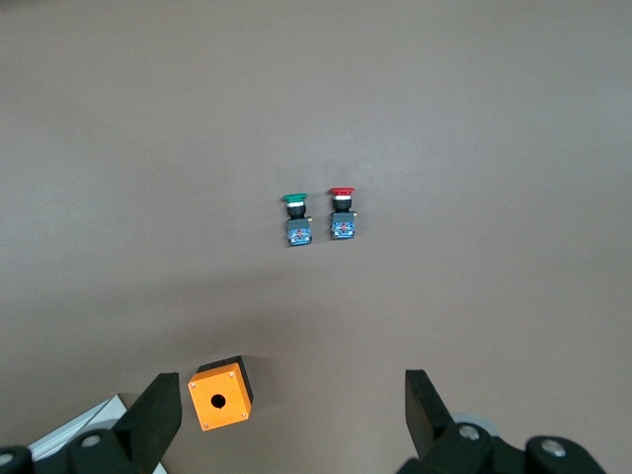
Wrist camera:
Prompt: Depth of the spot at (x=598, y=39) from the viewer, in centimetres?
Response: 59.6 cm

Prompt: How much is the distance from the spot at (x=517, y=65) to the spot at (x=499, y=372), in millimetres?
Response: 500 mm

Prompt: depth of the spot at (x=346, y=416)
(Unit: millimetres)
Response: 637 mm

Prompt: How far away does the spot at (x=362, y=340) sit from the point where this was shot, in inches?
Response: 24.7 in

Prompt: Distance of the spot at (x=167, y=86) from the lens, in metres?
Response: 0.584 m

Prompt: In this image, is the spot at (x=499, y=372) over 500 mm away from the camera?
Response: Yes

